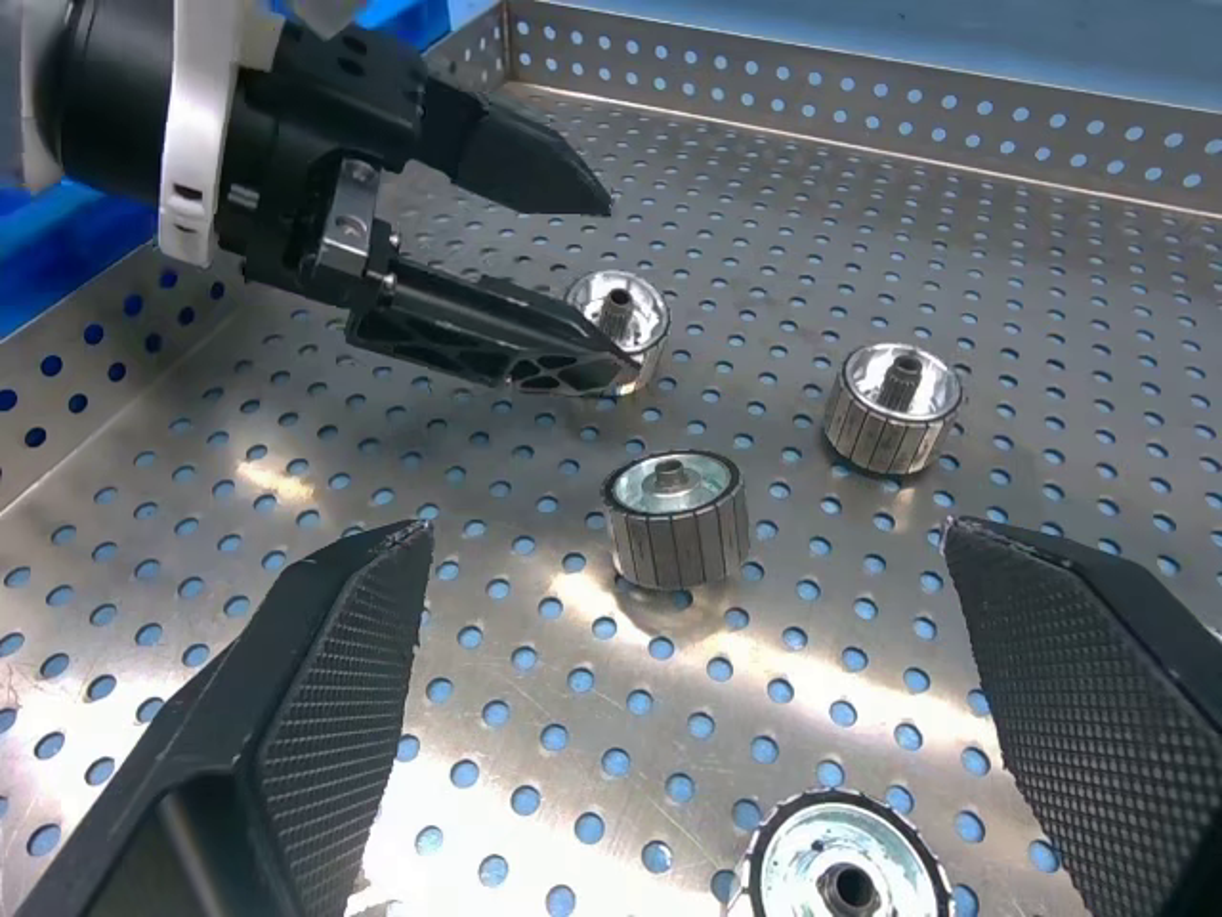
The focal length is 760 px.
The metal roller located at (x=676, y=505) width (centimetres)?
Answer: Roughly 3.4 centimetres
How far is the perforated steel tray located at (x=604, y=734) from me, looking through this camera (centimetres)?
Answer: Roughly 18.2 centimetres
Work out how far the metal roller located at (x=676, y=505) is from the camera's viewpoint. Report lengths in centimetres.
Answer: Roughly 18.8 centimetres
